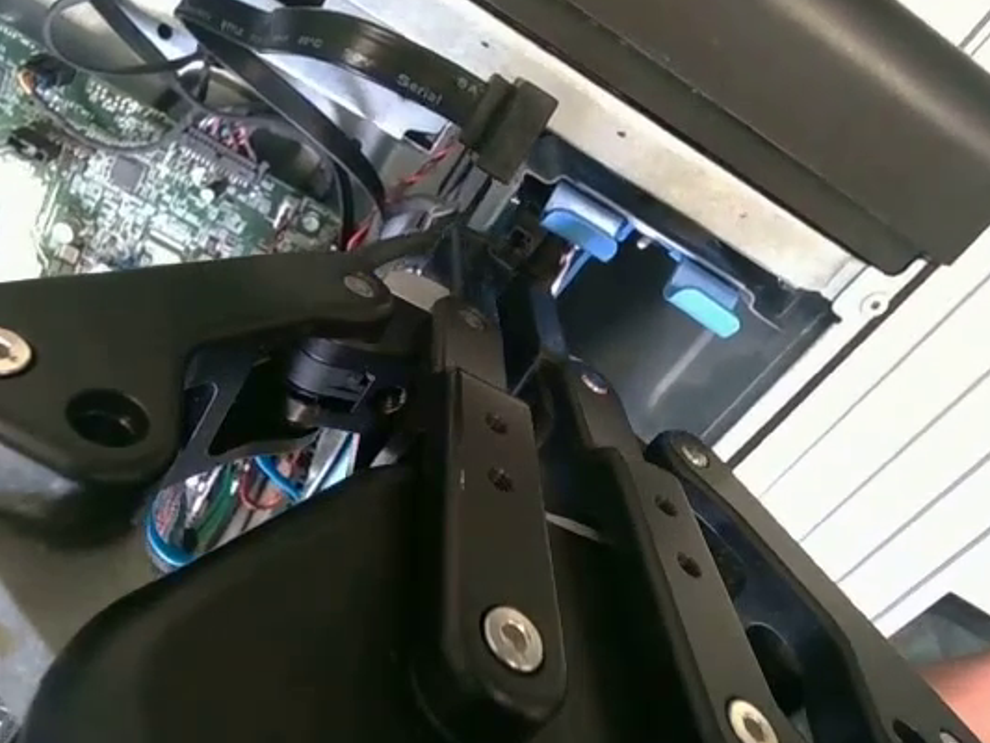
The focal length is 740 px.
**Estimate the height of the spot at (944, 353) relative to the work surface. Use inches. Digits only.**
0.0

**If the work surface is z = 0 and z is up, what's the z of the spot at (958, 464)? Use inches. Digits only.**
0.0

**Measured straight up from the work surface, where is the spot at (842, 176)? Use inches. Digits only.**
6.4

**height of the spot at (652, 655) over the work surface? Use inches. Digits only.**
9.5

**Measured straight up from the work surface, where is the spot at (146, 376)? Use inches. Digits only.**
9.0

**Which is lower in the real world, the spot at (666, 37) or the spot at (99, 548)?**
spot at (666, 37)

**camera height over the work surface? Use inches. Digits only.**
11.5

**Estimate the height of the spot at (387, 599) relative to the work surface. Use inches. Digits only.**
9.5

